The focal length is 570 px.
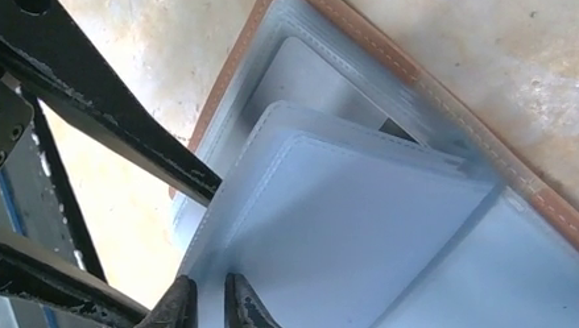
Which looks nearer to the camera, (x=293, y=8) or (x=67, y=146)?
(x=293, y=8)

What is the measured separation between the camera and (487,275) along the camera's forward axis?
0.474 feet

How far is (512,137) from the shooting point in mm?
144

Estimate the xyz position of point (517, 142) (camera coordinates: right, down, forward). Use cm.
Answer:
(5.4, -0.5, 14.4)

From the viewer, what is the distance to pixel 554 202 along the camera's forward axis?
139 millimetres

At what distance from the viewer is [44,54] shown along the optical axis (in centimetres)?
12.0

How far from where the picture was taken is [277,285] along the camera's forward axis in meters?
0.143

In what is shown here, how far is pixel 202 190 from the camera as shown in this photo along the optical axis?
0.481ft

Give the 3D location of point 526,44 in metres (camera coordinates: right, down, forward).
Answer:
(0.054, -0.027, 0.140)

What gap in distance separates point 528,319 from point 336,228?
50 mm

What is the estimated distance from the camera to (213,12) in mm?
210

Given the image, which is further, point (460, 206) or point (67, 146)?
point (67, 146)

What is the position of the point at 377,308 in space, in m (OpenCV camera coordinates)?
(0.024, 0.040, 0.159)

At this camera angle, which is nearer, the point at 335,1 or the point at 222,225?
the point at 222,225

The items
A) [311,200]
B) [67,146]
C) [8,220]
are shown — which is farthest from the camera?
[8,220]

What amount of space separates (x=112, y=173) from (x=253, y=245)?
15.9 centimetres

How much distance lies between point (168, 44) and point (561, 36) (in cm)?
14.6

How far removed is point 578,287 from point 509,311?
0.053 ft

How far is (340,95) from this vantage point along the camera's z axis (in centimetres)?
16.4

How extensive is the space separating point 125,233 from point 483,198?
0.599 ft

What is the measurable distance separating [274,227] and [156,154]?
0.113 feet

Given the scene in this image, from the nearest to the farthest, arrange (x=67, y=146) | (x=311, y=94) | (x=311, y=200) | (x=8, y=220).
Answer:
(x=311, y=200) → (x=311, y=94) → (x=67, y=146) → (x=8, y=220)

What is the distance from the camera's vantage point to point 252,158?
0.120 m
